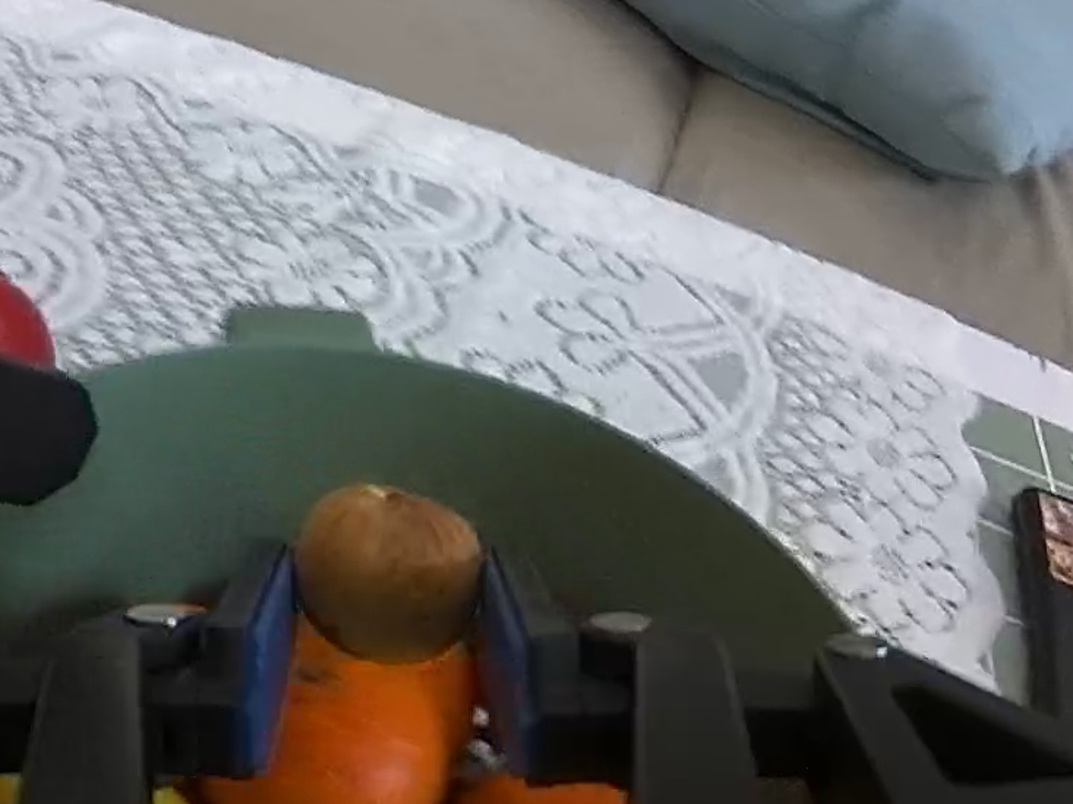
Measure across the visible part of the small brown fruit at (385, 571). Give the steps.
Physical span ~ 2.3 cm
Edges: (363, 657), (406, 493)
Apparent span = sqrt((406 - 363)**2 + (657 - 493)**2) = 170 px
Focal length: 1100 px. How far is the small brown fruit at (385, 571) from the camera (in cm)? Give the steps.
Distance = focal length * physical span / apparent span = 1100 * 2.3 / 170 = 14.9 cm
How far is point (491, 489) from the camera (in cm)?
23.5
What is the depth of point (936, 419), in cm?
41.7
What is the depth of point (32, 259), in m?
0.374
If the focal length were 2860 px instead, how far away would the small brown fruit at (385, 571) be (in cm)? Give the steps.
Distance = focal length * physical span / apparent span = 2860 * 2.3 / 170 = 38.7 cm
